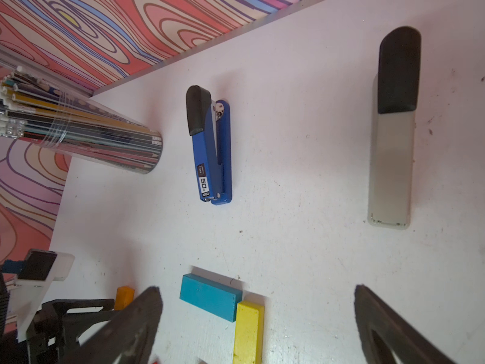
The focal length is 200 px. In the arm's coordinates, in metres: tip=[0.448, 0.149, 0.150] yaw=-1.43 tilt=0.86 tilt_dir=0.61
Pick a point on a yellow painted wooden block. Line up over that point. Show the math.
Yellow painted wooden block: at (248, 348)
Where the gripper would land: (325, 269)
Offset right in the picture ≈ -0.085 m
Offset up in the picture ≈ -0.078 m
Picture right, in the arm's axes = (cos(yaw), sin(yaw)) = (cos(-1.43), sin(-1.43)) = (0.140, -0.990)
Picture up, in the arm's axes = (-sin(yaw), cos(yaw)) = (0.990, 0.140)
Move = offset right × picture right + offset up × picture up = -0.085 × (0.140, -0.990) + (-0.078) × (0.990, 0.140) = (-0.089, 0.073) m
Goal = tip + move = (0.448, 0.149) + (-0.089, 0.073) = (0.359, 0.222) m
Length of the move = √((-0.089)² + 0.073²) = 0.115 m
Lined up to begin with (within 0.02 m)? 0.115 ≥ 0.02, so no
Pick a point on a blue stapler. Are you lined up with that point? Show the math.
Blue stapler: at (211, 147)
Where the gripper would land: (325, 269)
Offset right in the picture ≈ -0.133 m
Offset up in the picture ≈ 0.141 m
Picture right, in the arm's axes = (cos(yaw), sin(yaw)) = (cos(-1.43), sin(-1.43)) = (0.140, -0.990)
Picture up, in the arm's axes = (-sin(yaw), cos(yaw)) = (0.990, 0.140)
Move = offset right × picture right + offset up × picture up = -0.133 × (0.140, -0.990) + 0.141 × (0.990, 0.140) = (0.121, 0.151) m
Goal = tip + move = (0.448, 0.149) + (0.121, 0.151) = (0.569, 0.300) m
Length of the move = √(0.121² + 0.151²) = 0.193 m
Lined up (within 0.02 m)? 0.193 ≥ 0.02, so no
